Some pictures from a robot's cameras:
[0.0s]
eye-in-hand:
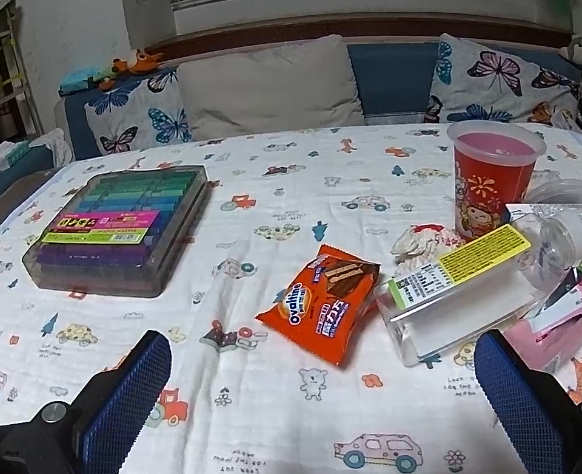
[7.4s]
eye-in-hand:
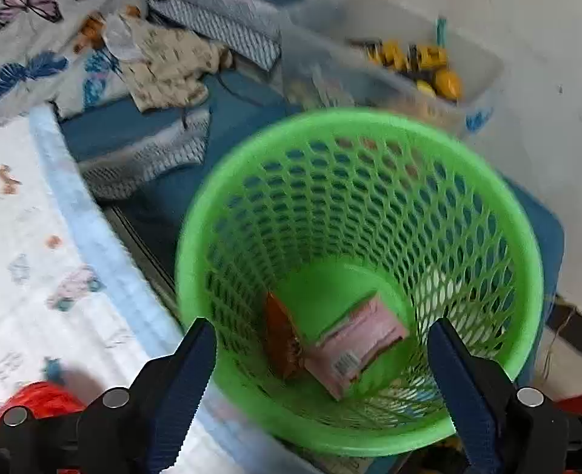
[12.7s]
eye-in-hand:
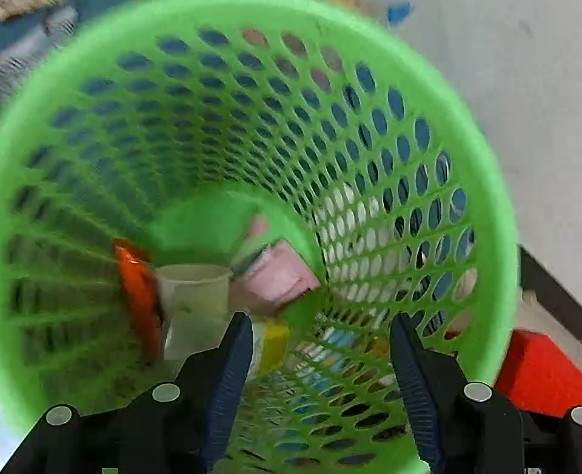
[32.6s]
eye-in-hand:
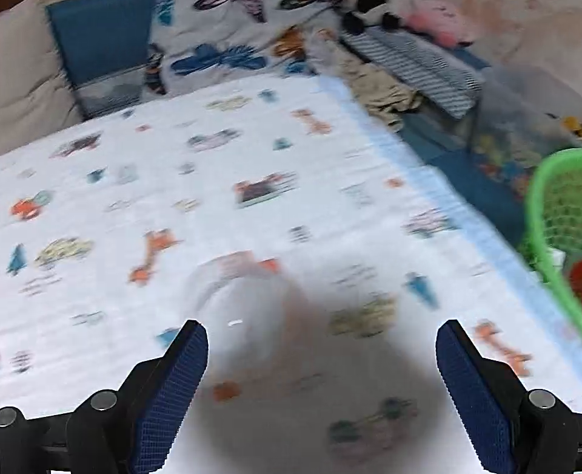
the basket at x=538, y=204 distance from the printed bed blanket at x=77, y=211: 15.8 inches
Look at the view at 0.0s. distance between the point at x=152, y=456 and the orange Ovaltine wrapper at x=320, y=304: 6.5 inches
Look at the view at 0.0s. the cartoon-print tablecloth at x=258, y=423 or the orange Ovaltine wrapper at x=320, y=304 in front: the cartoon-print tablecloth
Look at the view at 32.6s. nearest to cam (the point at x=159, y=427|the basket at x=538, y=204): the point at x=159, y=427
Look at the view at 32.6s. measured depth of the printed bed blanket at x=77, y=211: 11.0 inches
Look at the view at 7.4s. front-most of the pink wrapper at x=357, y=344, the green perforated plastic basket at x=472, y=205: the green perforated plastic basket
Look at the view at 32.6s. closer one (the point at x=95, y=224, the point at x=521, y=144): the point at x=95, y=224
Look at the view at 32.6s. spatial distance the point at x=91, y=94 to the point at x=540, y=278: 44.1 inches
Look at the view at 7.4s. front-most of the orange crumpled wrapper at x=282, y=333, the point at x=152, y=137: the orange crumpled wrapper at x=282, y=333
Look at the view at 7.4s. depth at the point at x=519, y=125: 28.0 inches
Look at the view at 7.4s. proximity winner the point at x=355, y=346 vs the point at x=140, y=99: the point at x=355, y=346
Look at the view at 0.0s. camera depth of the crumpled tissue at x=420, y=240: 11.4 inches
